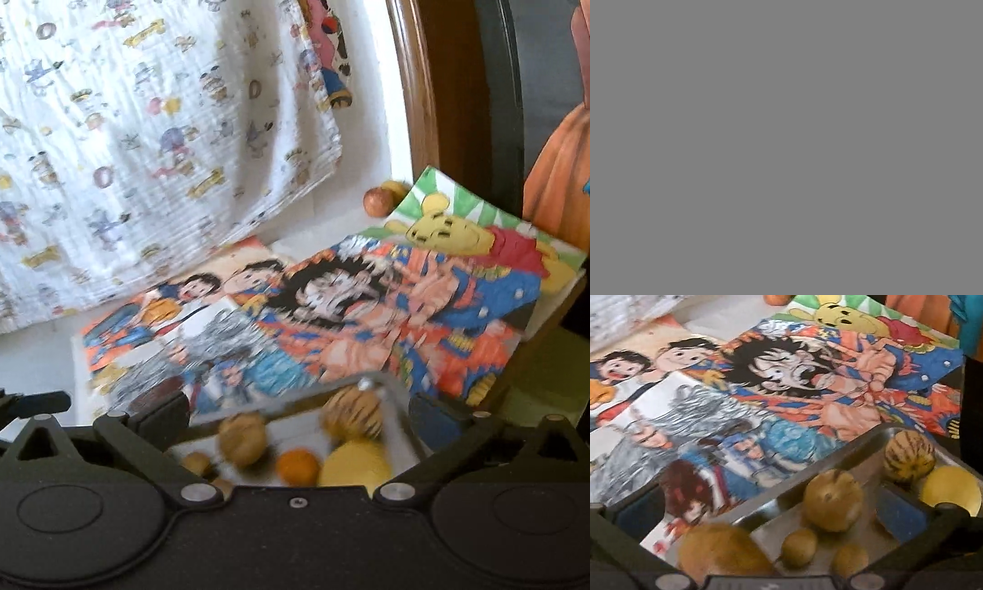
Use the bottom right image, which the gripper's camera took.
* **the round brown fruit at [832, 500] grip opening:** 0.049 meters
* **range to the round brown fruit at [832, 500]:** 0.246 meters
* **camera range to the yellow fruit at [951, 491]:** 0.246 meters
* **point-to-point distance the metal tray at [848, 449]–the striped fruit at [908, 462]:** 0.063 meters
